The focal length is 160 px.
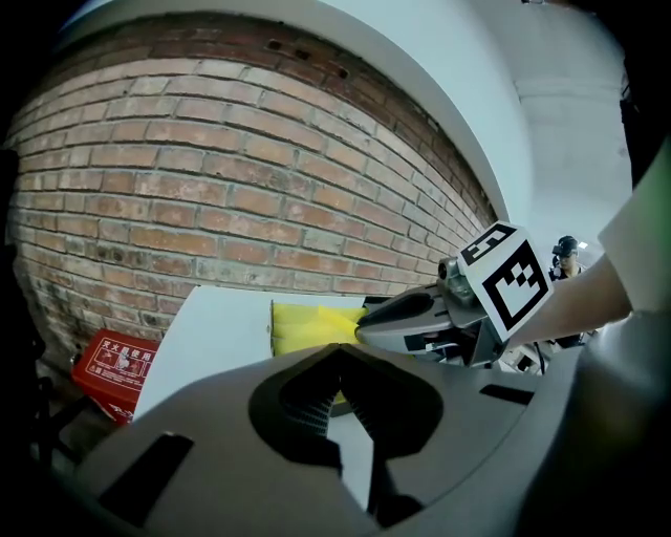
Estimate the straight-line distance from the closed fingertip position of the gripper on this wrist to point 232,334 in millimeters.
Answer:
226

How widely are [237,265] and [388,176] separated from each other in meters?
0.480

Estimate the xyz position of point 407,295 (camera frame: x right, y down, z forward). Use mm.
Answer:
(90, 35, 190)

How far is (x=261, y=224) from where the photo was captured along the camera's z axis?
0.334 metres

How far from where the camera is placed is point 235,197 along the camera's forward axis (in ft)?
0.947

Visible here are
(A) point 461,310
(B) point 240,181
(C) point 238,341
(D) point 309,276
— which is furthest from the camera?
(D) point 309,276

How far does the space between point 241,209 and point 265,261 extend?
133mm

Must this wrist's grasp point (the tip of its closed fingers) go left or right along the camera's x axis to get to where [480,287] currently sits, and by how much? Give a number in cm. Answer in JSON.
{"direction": "right", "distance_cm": 9.3}

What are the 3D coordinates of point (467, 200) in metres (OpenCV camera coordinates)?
(0.675, -0.348, 0.647)

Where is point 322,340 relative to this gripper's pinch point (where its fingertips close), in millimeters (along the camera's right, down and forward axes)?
(-35, 85, 176)

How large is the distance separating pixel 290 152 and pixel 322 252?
0.838ft

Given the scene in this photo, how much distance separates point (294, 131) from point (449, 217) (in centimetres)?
69.9

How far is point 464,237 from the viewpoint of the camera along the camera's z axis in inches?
29.47

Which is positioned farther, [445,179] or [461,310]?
[445,179]

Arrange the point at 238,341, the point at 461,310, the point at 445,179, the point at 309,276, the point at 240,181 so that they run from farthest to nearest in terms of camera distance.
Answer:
the point at 445,179, the point at 309,276, the point at 240,181, the point at 238,341, the point at 461,310

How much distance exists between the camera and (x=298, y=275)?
0.416m

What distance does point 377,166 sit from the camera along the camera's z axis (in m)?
0.397

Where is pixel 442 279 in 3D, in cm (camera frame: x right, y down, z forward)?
(12.0, 1.3, 15.8)

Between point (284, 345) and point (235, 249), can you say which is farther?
point (235, 249)

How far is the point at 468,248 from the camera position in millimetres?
137

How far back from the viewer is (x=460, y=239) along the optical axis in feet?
2.400

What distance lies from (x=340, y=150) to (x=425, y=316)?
403 mm

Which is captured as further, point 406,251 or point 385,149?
point 406,251

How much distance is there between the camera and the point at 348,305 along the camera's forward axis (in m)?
0.465

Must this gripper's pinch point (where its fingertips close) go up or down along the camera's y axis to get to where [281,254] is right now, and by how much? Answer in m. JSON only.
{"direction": "up", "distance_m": 0.087}

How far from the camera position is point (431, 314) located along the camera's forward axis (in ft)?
0.441

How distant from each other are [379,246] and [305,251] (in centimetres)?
23.9
